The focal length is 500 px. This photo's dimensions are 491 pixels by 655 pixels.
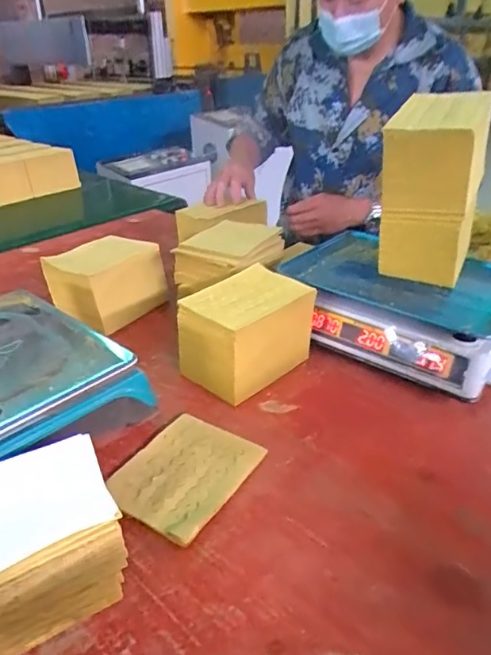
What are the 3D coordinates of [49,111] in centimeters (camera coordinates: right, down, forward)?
(-86.9, -95.8, 220.3)

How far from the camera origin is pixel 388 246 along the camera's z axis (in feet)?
2.432

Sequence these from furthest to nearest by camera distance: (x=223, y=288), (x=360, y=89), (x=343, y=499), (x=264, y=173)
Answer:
(x=264, y=173) > (x=360, y=89) > (x=223, y=288) > (x=343, y=499)

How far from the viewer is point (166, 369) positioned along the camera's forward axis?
735mm

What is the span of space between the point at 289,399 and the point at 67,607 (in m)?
0.359

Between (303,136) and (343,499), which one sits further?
(303,136)

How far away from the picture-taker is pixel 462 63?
3.366 feet

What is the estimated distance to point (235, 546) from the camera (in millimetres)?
477

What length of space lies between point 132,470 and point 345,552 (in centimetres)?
24.2

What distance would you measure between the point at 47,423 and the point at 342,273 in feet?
1.573

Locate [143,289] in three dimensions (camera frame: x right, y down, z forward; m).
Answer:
(-0.177, -0.067, 0.863)

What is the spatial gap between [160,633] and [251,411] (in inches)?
11.39

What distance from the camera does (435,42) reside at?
3.316 ft

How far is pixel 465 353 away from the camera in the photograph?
2.063 feet

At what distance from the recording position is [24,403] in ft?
1.677

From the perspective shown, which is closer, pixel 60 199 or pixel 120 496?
pixel 120 496

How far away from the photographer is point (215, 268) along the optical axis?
2.575ft

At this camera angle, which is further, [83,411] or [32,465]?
[83,411]

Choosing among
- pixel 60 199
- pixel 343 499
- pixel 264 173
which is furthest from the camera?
pixel 60 199

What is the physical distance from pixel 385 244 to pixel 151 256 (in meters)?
0.400

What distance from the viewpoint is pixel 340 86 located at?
1117 mm

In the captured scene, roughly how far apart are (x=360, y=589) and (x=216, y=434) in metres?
0.234

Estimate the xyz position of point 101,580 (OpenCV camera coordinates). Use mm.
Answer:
(-120, 212, 414)
